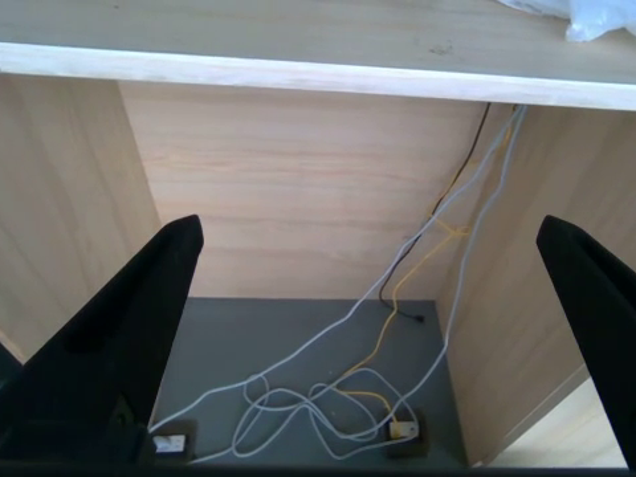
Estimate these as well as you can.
[request] How far is the point at column 355, row 436 from where the picture was taken (centimeters)? Return JSON.
[reply] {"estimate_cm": 106.6}
[request] How far does the camera sit from the point at column 13, row 127 (centimeters)? Return JSON.
[reply] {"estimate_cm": 54.8}
[request] Is the point at column 382, row 366 or the point at column 528, row 227 the nearer one? Return JSON.
[reply] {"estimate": "point at column 528, row 227"}
[request] Estimate depth: the point at column 557, row 363. In centimeters, please. Return JSON.
[reply] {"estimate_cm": 70.6}
[request] How long would a straight line from the point at column 432, row 309 to the point at column 557, row 363 be (centimeters)? Return JSON.
[reply] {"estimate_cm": 57.9}
[request] In this picture, how far from the camera is the point at column 414, row 424 (centimeters)? Return JSON.
[reply] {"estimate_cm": 107.6}
